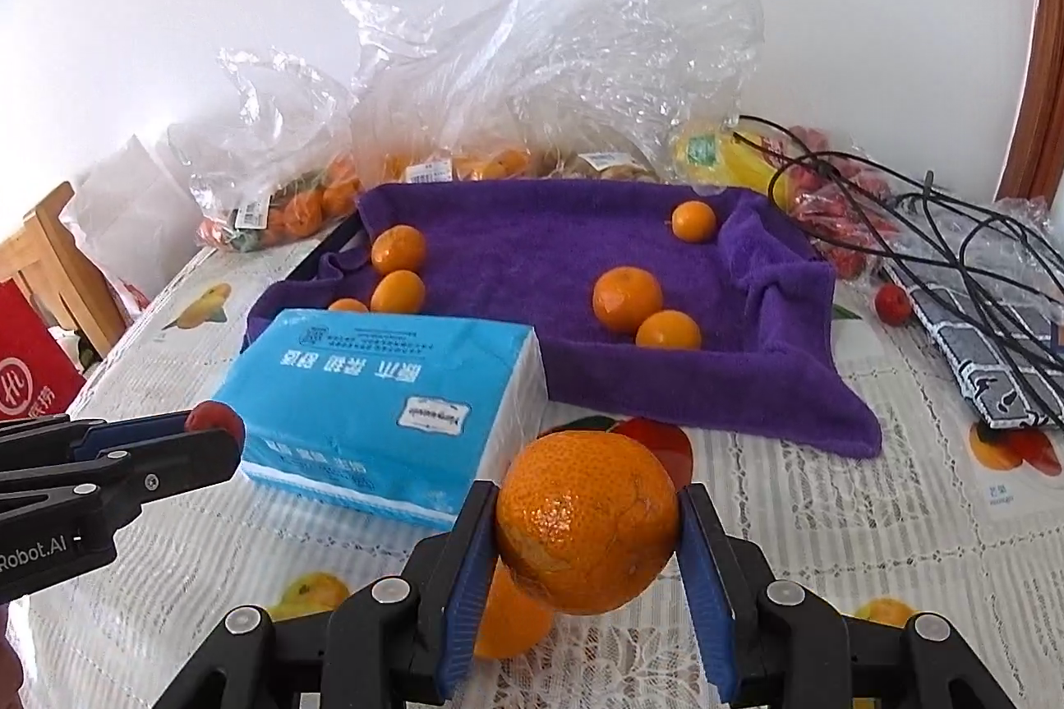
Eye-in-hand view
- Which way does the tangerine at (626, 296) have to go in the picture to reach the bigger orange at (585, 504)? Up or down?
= down
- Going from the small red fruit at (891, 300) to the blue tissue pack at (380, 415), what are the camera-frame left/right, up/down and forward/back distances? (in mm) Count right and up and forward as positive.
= (-289, -65, -113)
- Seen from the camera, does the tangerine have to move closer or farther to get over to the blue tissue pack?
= closer
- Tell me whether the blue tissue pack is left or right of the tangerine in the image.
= left
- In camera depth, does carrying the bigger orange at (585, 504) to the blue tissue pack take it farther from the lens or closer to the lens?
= farther
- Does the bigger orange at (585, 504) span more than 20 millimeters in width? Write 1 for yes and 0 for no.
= 1
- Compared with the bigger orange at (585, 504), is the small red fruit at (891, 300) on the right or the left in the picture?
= right
